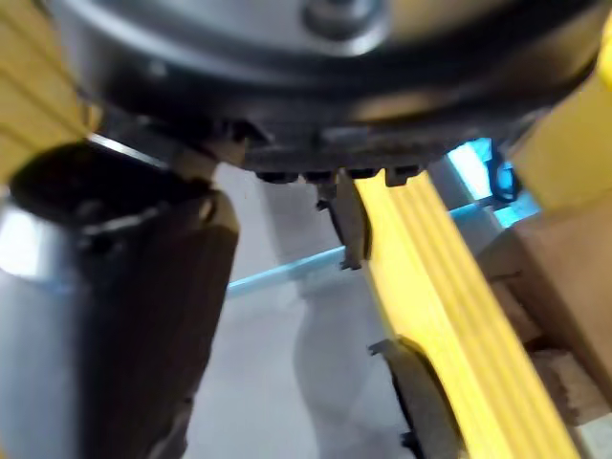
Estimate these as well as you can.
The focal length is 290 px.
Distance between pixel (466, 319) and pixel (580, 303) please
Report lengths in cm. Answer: 33.2
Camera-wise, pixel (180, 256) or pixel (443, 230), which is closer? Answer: pixel (180, 256)
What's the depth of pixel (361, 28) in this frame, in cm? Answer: 4.6
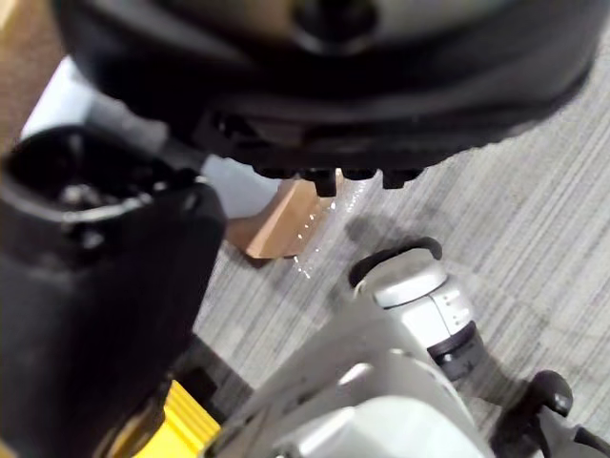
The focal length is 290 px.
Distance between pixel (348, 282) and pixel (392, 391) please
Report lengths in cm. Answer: 58.0
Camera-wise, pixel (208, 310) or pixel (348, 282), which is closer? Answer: pixel (348, 282)
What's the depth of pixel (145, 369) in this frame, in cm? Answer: 6.3
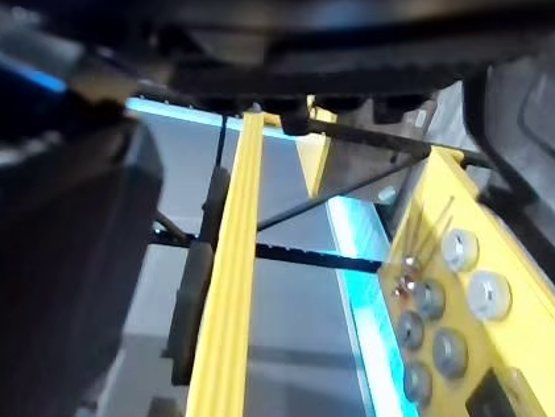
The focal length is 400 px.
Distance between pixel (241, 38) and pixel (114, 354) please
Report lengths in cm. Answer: 6.2
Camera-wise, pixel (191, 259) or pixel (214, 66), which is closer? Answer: pixel (214, 66)
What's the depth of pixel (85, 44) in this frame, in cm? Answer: 5.4
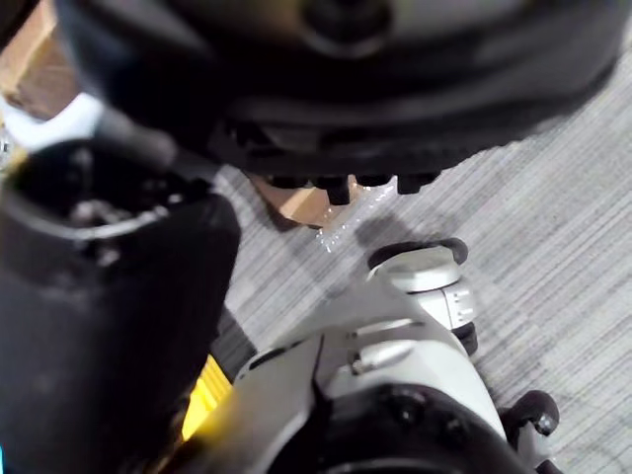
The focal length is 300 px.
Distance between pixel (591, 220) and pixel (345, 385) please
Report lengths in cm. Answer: 68.9
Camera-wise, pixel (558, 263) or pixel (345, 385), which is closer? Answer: pixel (345, 385)
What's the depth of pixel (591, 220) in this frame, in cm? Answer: 55.5
